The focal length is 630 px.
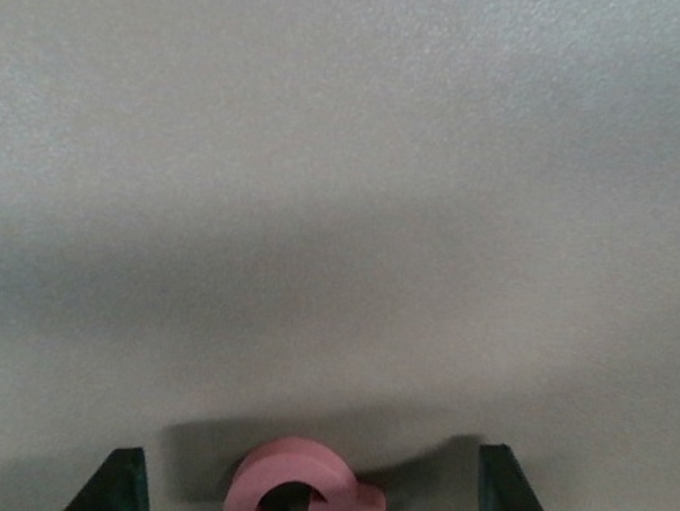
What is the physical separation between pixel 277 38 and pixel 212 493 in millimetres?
113

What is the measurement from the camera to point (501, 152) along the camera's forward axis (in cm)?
14.2

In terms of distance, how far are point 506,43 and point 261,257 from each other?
7.4cm

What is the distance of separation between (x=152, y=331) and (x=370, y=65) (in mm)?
81

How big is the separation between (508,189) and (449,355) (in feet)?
0.138

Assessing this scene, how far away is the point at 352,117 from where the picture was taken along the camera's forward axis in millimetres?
142

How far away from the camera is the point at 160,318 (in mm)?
154

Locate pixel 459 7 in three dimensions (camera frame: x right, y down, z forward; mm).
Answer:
(26, -55, 136)

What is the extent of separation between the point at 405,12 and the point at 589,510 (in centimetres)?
13.0

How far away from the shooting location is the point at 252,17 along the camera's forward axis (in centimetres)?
13.8

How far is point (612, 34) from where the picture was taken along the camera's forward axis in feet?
0.445

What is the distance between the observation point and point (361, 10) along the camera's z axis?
13.7cm

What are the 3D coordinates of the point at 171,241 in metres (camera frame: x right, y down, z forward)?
(-0.040, -0.003, 0.150)

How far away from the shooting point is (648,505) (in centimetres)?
15.8

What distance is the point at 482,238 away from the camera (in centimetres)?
14.6

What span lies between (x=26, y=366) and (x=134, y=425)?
30 mm

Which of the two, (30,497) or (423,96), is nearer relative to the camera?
(423,96)

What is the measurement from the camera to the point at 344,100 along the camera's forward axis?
0.463 ft

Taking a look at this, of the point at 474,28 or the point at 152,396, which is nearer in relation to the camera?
the point at 474,28

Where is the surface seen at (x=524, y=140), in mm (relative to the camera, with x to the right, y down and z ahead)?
(42, -26, 141)
